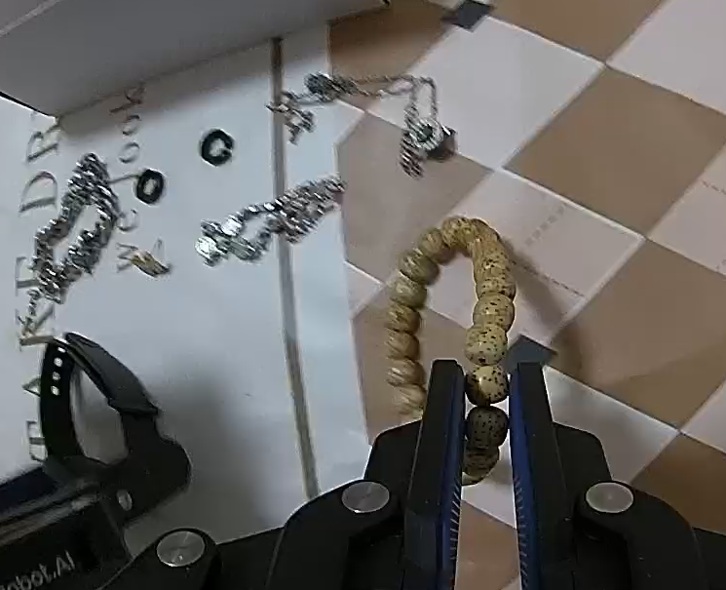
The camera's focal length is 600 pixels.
Give me the depth of the point at (247, 52). I need it in cm. -> Roughly 22.5 cm from the viewpoint.
Would you say the point at (502, 40) sits under 27 cm away from the camera? Return a boolean. -> true
I'm wondering how far the point at (502, 40) is from the point at (198, 208). I need it in cm. -> It's about 12.8 cm.
